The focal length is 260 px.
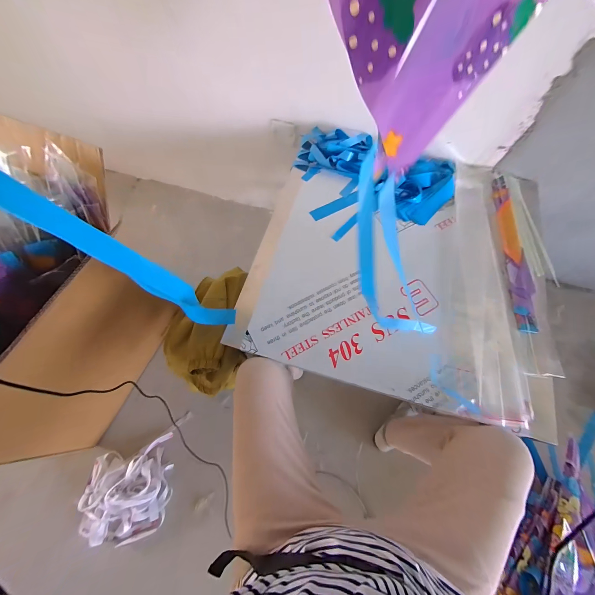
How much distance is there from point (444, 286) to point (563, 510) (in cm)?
75.2

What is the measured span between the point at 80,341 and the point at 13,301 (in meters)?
0.22

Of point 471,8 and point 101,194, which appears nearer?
point 471,8

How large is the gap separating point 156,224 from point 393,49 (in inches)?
52.47

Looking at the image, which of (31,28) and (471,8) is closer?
(471,8)

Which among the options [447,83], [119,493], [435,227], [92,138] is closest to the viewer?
[447,83]

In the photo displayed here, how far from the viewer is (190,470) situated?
0.90 m

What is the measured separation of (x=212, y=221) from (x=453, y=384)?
1.31 metres

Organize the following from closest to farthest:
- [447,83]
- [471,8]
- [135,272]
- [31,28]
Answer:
[471,8]
[447,83]
[135,272]
[31,28]

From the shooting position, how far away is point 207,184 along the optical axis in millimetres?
1384

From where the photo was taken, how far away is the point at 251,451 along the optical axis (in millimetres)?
509

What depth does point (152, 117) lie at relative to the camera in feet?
4.06

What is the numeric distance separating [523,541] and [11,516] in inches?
56.57

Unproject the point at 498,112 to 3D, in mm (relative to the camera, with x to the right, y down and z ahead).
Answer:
(564, -518, 725)

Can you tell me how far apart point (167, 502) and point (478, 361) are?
1.04 m

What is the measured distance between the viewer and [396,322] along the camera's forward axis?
0.64 meters

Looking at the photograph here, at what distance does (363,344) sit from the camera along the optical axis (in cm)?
63.4

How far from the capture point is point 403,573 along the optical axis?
13.56 inches

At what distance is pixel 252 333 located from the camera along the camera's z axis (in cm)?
64.0

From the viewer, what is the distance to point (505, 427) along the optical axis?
22.21 inches

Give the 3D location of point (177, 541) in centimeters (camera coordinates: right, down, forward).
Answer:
(-38.9, 78.8, 83.5)

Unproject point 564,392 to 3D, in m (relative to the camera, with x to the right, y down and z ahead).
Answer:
(1.009, 0.358, 0.977)

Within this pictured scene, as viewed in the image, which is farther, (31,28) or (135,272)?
(31,28)
